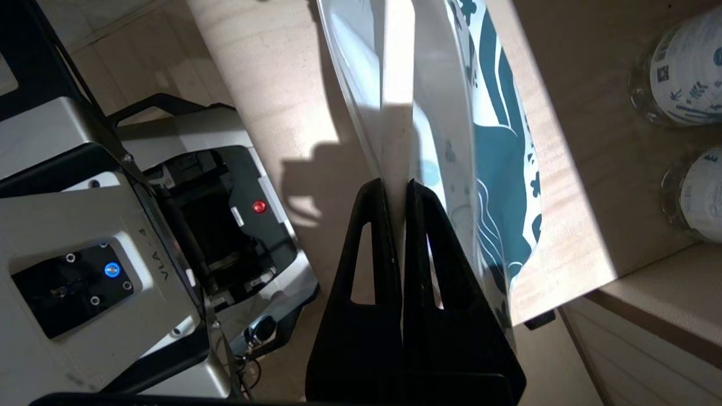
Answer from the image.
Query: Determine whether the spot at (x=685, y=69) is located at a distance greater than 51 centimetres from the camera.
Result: no
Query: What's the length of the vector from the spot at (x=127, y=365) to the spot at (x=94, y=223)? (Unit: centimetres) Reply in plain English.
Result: Just about 12.8 centimetres.
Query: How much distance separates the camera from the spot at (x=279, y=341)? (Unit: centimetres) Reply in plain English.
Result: Roughly 83.3 centimetres from the viewpoint.
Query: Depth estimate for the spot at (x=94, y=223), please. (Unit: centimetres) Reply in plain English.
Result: The spot at (x=94, y=223) sits about 33.1 centimetres away.
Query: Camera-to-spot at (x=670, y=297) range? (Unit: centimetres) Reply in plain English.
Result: The spot at (x=670, y=297) sits about 23.9 centimetres away.
